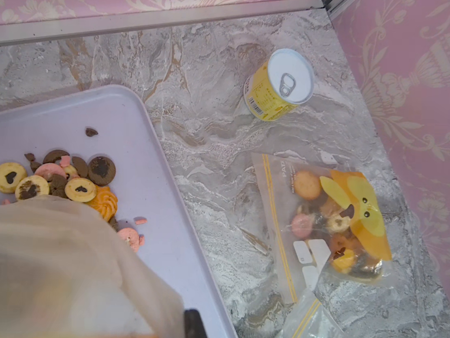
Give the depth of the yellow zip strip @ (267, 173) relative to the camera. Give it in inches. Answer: 14.8
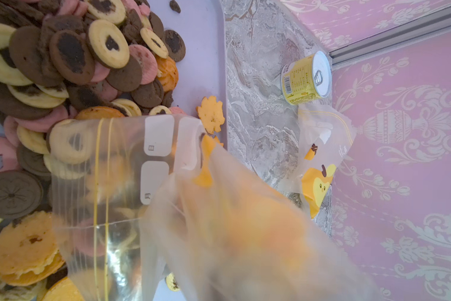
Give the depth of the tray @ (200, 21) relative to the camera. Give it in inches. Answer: 9.9
